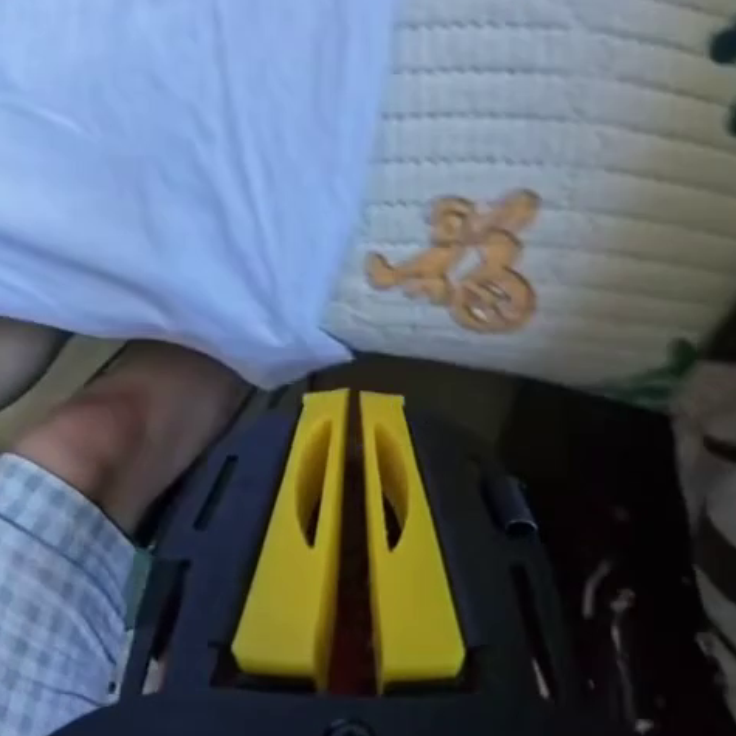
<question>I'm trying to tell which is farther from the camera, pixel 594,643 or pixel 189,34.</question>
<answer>pixel 594,643</answer>
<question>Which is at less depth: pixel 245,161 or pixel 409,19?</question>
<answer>pixel 409,19</answer>
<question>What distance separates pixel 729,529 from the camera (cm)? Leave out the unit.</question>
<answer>9.2</answer>
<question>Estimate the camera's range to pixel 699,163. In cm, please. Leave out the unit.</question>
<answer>9.0</answer>
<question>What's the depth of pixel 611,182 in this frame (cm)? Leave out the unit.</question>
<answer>10.1</answer>
